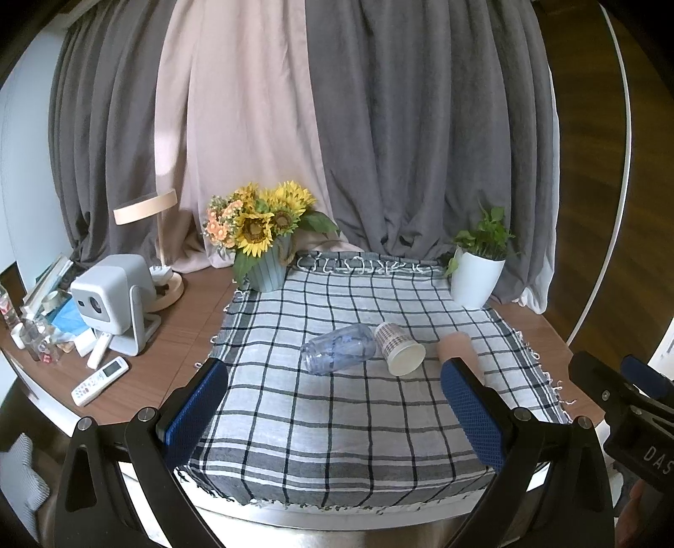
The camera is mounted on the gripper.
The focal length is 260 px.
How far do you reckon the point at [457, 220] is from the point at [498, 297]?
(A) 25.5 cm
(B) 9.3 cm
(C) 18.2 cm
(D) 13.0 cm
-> (A) 25.5 cm
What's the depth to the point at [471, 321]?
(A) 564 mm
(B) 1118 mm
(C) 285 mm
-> (A) 564 mm
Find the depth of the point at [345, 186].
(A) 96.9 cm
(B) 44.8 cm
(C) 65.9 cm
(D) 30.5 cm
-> (C) 65.9 cm
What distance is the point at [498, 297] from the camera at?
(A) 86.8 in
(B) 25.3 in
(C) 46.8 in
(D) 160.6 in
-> (B) 25.3 in
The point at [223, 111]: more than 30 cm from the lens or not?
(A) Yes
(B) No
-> (A) Yes
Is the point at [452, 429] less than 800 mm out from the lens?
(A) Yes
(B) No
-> (A) Yes
